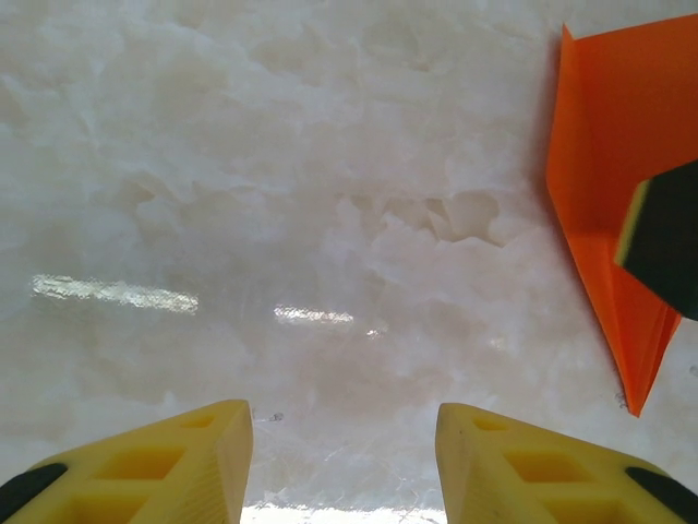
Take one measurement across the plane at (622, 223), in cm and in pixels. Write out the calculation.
Real size: about 18.1 cm
Opposite edges: (622, 30), (622, 385)
Apparent size = 385 - 30 = 355 px
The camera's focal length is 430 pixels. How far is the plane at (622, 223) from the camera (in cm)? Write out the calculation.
Depth = focal length * real size / apparent size = 430 * 18.1 / 355 = 21.9 cm
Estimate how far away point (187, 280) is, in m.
0.176
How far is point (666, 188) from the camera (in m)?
0.138
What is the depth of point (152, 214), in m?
0.175
